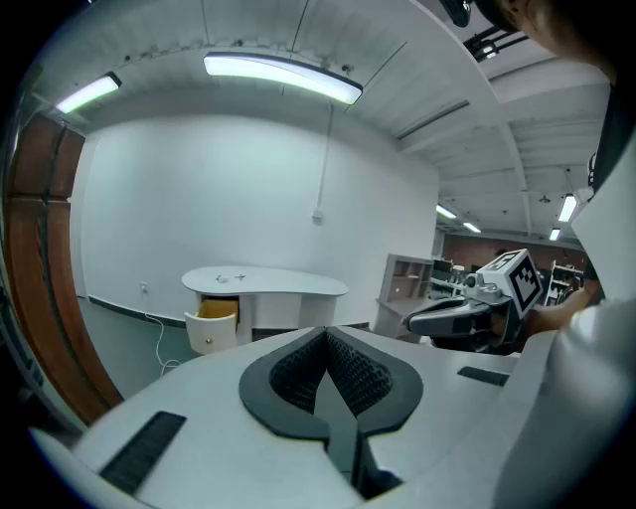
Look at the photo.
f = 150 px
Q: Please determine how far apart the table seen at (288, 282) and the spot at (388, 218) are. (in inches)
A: 56.2 in.
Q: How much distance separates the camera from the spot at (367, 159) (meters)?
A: 1.551 m.
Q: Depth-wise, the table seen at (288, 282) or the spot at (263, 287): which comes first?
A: The spot at (263, 287).
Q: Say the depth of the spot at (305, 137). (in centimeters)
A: 131.4 cm.
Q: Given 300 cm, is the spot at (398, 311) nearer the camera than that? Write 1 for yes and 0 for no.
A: 1
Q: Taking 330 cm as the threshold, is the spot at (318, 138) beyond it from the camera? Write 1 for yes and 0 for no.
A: 0
